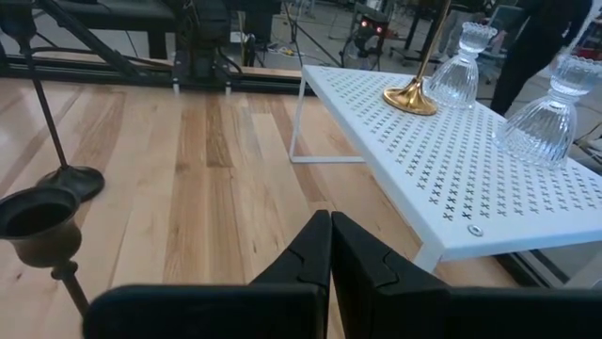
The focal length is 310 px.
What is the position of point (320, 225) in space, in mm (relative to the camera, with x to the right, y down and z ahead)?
(5, 15, 88)

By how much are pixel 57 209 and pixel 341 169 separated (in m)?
0.400

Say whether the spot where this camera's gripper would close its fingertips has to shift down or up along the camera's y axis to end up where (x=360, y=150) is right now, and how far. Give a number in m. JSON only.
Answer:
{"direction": "up", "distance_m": 0.037}

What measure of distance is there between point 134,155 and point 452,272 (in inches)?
17.56

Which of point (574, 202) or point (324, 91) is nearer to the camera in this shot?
point (574, 202)

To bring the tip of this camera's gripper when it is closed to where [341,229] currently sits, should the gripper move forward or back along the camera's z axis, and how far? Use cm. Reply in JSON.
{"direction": "back", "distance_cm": 2.4}

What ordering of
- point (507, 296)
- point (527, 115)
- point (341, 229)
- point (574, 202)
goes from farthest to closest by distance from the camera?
point (527, 115) > point (574, 202) > point (341, 229) > point (507, 296)

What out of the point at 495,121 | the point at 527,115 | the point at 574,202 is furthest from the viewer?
the point at 495,121

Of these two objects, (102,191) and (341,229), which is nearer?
(341,229)

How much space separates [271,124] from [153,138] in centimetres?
20.6

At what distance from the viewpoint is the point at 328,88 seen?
1.159 ft

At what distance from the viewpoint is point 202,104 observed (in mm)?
598

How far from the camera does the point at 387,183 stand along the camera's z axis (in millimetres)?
228

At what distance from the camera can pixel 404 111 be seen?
33.9 cm

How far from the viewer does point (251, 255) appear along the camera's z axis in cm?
33.0

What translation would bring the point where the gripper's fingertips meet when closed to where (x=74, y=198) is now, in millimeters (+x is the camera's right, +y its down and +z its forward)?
(-114, -6, 30)

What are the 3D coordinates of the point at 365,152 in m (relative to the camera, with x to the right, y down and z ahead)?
(0.053, -0.016, 0.258)

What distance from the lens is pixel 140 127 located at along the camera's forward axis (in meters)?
0.497

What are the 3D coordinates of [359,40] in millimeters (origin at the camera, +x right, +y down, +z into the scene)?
(653, -1474, 3443)

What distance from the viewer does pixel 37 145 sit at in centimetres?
41.6

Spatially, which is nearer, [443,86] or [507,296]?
[507,296]

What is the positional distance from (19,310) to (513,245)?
378 millimetres

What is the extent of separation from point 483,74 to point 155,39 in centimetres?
479.1

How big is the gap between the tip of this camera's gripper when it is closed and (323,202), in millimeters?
311

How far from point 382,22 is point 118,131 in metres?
3.511

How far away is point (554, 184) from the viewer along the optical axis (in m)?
0.259

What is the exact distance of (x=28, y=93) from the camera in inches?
20.60
